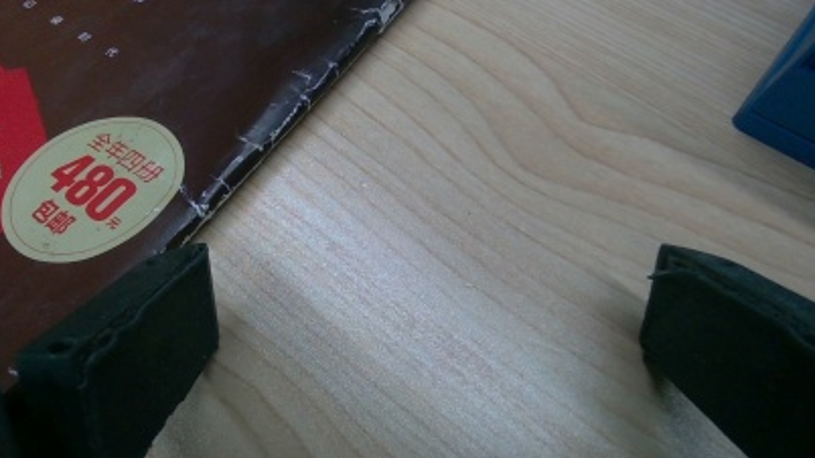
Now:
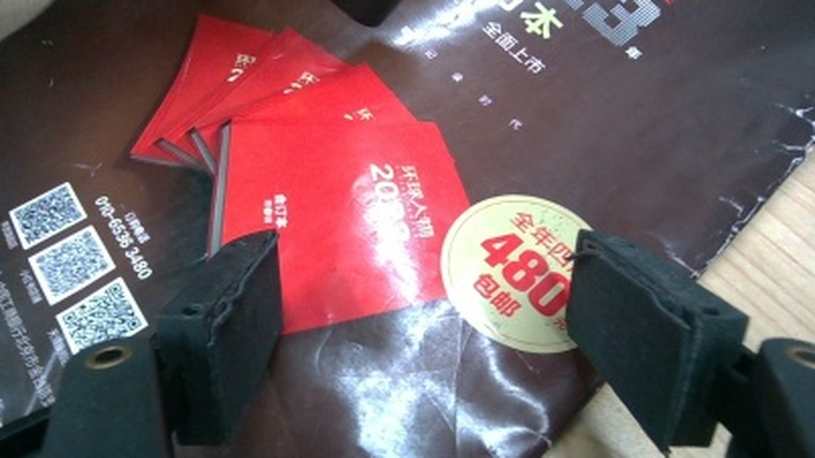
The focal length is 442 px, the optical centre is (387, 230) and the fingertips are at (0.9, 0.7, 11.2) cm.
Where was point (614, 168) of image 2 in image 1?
[204, 70]
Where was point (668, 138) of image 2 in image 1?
[262, 31]
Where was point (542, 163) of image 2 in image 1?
[133, 83]
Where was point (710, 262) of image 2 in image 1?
[275, 133]
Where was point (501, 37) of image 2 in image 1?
out of view
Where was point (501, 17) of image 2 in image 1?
out of view
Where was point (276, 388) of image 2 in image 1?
out of view
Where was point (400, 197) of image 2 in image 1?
out of view
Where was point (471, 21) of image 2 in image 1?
out of view
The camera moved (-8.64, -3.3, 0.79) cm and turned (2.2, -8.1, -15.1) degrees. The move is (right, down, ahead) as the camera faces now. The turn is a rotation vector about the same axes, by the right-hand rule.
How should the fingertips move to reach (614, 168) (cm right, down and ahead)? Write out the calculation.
In image 1: (204, 70)
Lens distortion: small
Without the rotation = (204, 70) rotated by (-2.2, 8.1, 15.1) degrees = (317, 63)
Shift in x = 317 - 614 = -297 px
Pixels from centre = 317 - 387 = -70 px
Depth = (focal length * move right - pixels from centre * move ahead) / shift = (442 * (-8.64) - (-70) * 0.79) / (-297) = (-3818.88 - (-55.3)) / (-297) = -3763.58 / (-297) = 12.7 cm
Right of the camera = (x - centre x) * depth / focal length = (614 - 387) * 12.7 / 442 = 6.5 cm
Down from the camera = (y - centre y) * depth / focal length = (168 - 230) * 12.7 / 442 = -1.8 cm
From the fingertips = (right, down, depth) - fingertips = (6.5, -1.8, 12.7) - (0.9, 0.7, 11.2) = (5.6, -2.5, 1.5) cm
Would closing now pinch that exact spot? no
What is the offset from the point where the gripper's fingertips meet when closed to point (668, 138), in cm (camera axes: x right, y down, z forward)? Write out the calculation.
In image 1: (262, 31)
Lens distortion: small
Without the rotation = (262, 31) rotated by (-2.2, 8.1, 15.1) degrees = (379, 38)
Shift in x = 379 - 668 = -289 px
Pixels from centre = 379 - 387 = -8 px
Depth = (focal length * move right - pixels from centre * move ahead) / shift = (442 * (-8.64) - (-8) * 0.79) / (-289) = (-3818.88 - (-6.32)) / (-289) = -3812.56 / (-289) = 13.2 cm
Right of the camera = (x - centre x) * depth / focal length = (668 - 387) * 13.2 / 442 = 8.4 cm
Down from the camera = (y - centre y) * depth / focal length = (138 - 230) * 13.2 / 442 = -2.7 cm
From the fingertips = (right, down, depth) - fingertips = (8.4, -2.7, 13.2) - (0.9, 0.7, 11.2) = (7.5, -3.4, 2.0) cm
Would closing now pinch that exact spot? no
